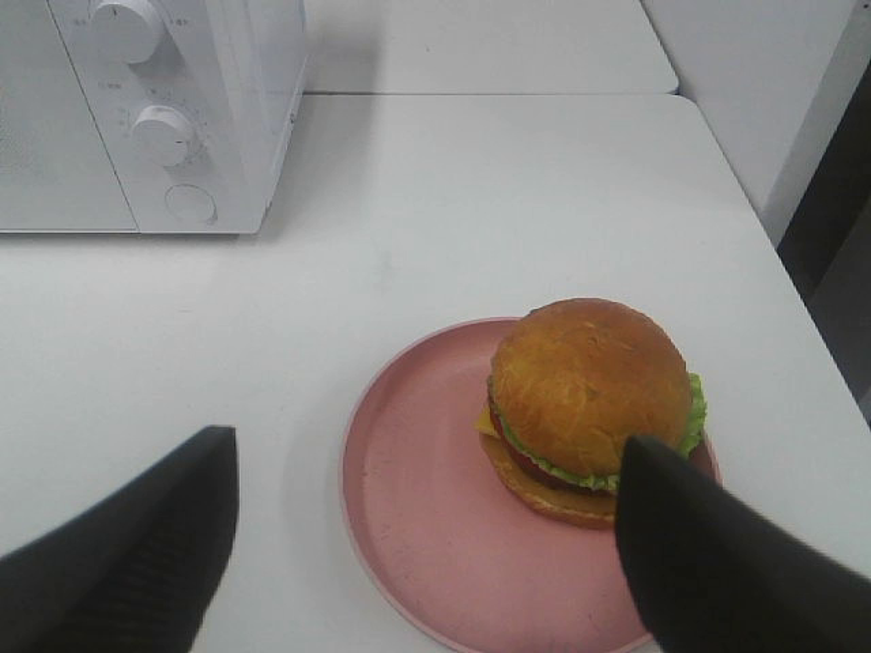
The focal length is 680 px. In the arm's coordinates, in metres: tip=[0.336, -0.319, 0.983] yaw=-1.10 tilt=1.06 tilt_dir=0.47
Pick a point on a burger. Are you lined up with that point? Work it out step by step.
Burger: at (588, 395)
Spot straight below the gripper: below the picture
Error right in the picture ~ 0.076 m
Error up in the picture ~ 0.117 m
Picture right, in the arm's axes = (cos(yaw), sin(yaw)) = (cos(-1.10), sin(-1.10)) = (0.454, -0.891)
Picture up, in the arm's axes = (-sin(yaw), cos(yaw)) = (0.891, 0.454)
Move = error right * picture right + error up * picture up = 0.076 * (0.454, -0.891) + 0.117 * (0.891, 0.454) = (0.139, -0.015) m
Goal = tip + move = (0.336, -0.319) + (0.139, -0.015) = (0.475, -0.334) m
Length of the move = sqrt(0.139**2 + (-0.015)**2) = 0.140 m
Lined up (within 0.02 m)? 0.140 >= 0.02, so no
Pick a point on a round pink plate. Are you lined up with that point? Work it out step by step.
Round pink plate: at (422, 510)
Spot straight below the gripper: below the picture
Error right in the picture ~ -0.002 m
Error up in the picture ~ 0.096 m
Picture right, in the arm's axes = (cos(yaw), sin(yaw)) = (cos(-1.10), sin(-1.10)) = (0.454, -0.891)
Picture up, in the arm's axes = (-sin(yaw), cos(yaw)) = (0.891, 0.454)
Move = error right * picture right + error up * picture up = -0.002 * (0.454, -0.891) + 0.096 * (0.891, 0.454) = (0.085, 0.045) m
Goal = tip + move = (0.336, -0.319) + (0.085, 0.045) = (0.421, -0.274) m
Length of the move = sqrt(0.085**2 + 0.045**2) = 0.096 m
Lined up (within 0.02 m)? 0.096 >= 0.02, so no
